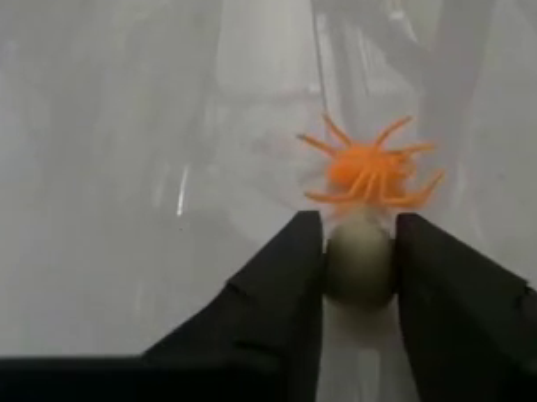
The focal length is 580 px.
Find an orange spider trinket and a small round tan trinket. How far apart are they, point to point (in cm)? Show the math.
Orange spider trinket: at (369, 169), depth ≈ 13.7 cm
Small round tan trinket: at (355, 264), depth ≈ 10.8 cm
Difference in the image plane ≈ 1.7 cm
Depth difference = 13.7 - 10.8 = 2.9 cm
Total distance = sqrt(difference in the image plane^2 + depth difference^2) = sqrt(1.7^2 + 2.9^2) = 3.4 cm
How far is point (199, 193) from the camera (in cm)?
13.3
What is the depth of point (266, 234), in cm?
12.4
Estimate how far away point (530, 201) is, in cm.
13.2
